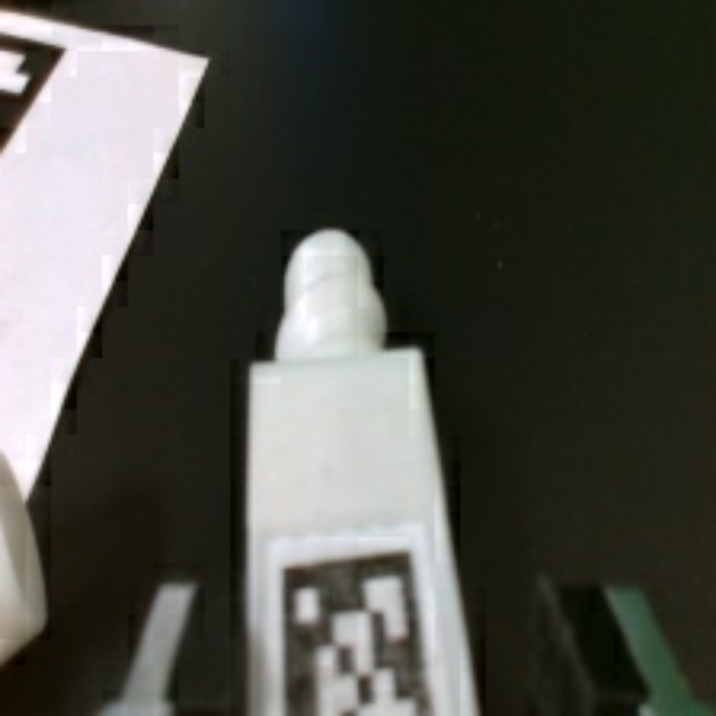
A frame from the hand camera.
(1) Please identify which of point <439, 241> and point <123, 564> is nearest the camera.
Solution: Point <123, 564>
(2) How much distance separates the camera from point <413, 471>?
Solution: Around 78mm
(3) Which of point <391, 391> and point <676, 381> is the camera farther from?
Solution: Point <676, 381>
